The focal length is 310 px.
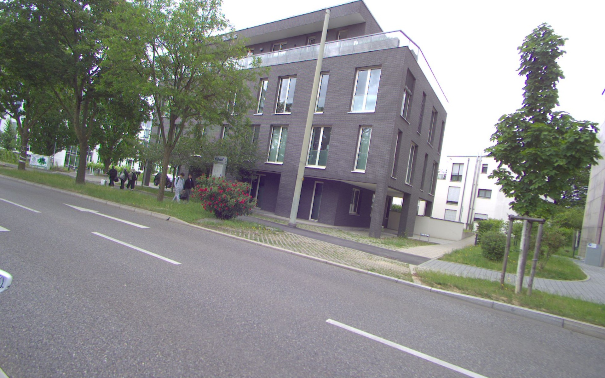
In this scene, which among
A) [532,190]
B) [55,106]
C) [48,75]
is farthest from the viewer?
[55,106]

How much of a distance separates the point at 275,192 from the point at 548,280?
17.2 m

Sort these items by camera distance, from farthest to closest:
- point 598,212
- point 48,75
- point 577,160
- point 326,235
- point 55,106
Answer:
point 55,106 → point 598,212 → point 48,75 → point 326,235 → point 577,160

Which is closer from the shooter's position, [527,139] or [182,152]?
[527,139]

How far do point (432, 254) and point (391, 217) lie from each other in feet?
52.6

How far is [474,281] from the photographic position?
25.8ft

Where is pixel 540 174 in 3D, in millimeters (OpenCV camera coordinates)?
(5225, -484, 6854)

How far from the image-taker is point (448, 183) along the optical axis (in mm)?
39568

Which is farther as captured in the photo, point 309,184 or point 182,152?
point 182,152

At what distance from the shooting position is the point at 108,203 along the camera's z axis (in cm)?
1248

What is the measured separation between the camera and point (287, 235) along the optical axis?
11859 millimetres

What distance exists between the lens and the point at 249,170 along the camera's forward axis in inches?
845

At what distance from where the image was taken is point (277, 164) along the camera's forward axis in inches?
859

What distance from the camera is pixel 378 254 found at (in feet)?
35.7

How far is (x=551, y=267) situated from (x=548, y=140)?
25.0 ft

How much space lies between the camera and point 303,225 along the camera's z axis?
1782 cm

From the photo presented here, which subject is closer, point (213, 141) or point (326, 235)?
point (326, 235)

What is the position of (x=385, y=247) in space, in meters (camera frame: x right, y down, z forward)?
(3.40, 2.03, 13.02)

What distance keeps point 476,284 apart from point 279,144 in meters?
17.1

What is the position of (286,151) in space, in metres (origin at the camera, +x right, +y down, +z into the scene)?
(-1.20, -3.02, 21.47)

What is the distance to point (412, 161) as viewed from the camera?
21.4 meters

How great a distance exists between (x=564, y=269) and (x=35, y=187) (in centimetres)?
2365

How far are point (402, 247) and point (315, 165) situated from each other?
8.07m
